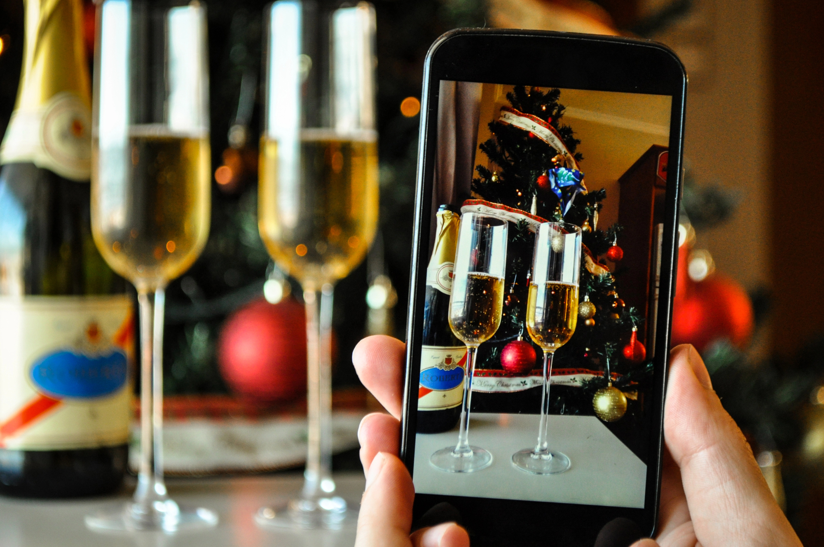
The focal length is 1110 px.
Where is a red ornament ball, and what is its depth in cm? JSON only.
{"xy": [264, 351], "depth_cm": 74.4}
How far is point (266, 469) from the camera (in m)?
0.68
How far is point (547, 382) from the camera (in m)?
0.42
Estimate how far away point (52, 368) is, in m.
0.59
